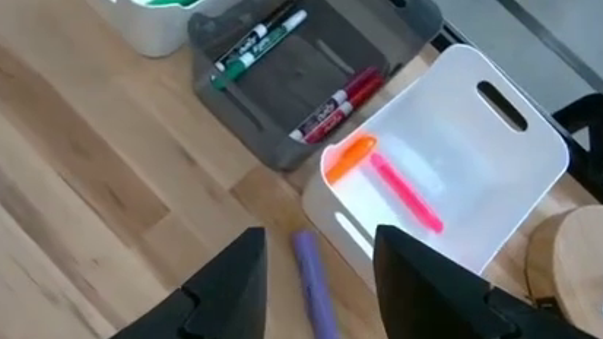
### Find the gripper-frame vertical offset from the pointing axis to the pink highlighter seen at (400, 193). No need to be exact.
12 centimetres down

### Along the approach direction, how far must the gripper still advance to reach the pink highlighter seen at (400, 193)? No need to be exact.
29 centimetres

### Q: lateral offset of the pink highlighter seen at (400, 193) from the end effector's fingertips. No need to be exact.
10 centimetres to the right

